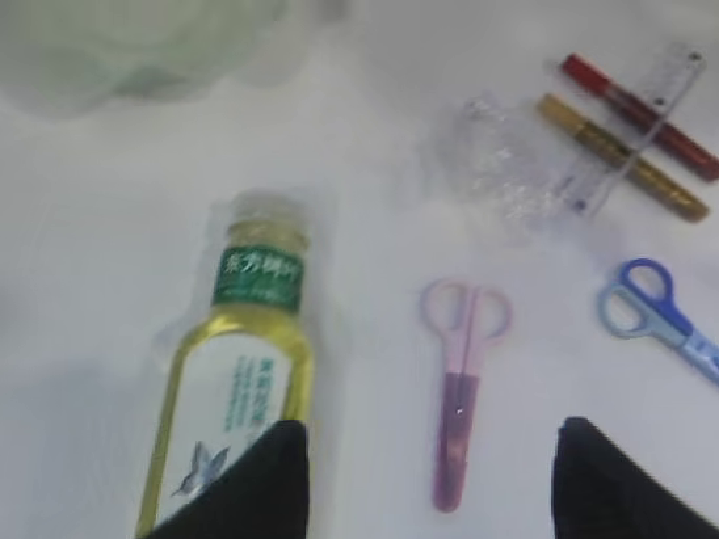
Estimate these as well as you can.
<question>in the photo, which way should the gripper shift sideways to get out of the way of the pink scissors?</question>
<answer>Left</answer>
<question>quick one: does the pink scissors move right or left to get to the bottle?</question>
<answer>Left</answer>
